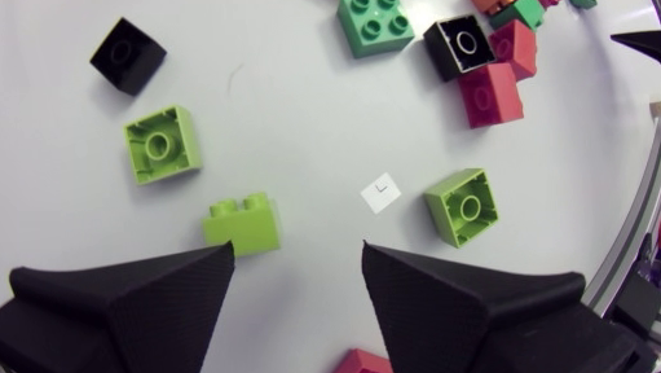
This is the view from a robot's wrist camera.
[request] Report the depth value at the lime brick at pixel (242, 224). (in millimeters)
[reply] Estimated at 118 millimeters.
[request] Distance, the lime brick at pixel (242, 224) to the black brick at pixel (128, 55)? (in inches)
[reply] I'd say 4.2 inches.
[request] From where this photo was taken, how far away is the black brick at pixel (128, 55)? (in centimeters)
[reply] The black brick at pixel (128, 55) sits about 11.2 centimeters away.
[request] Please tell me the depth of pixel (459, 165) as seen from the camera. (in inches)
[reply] 6.4 inches or so.
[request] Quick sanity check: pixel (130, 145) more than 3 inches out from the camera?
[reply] yes
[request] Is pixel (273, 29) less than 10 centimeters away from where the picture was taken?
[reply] no
